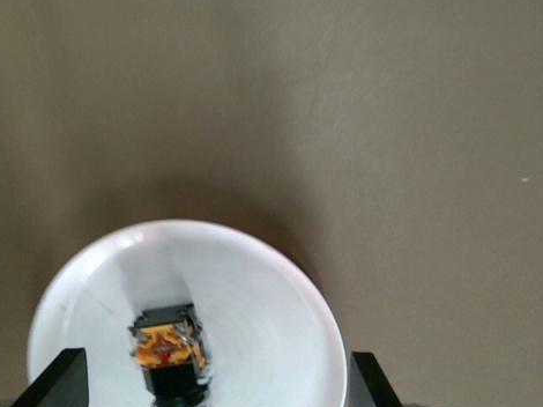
Input: what's the real distance the spot at pixel 432,394 to the spot at pixel 377,353
Give it in cm.
Output: ~4.4 cm
Input: Where along the depth axis is the spot at pixel 30,184, counting from the camera? Give it in cm.
Output: ~25.4 cm
Input: How far back from the lens is the spot at pixel 436,355? Give it in cm.
Output: ~27.2 cm
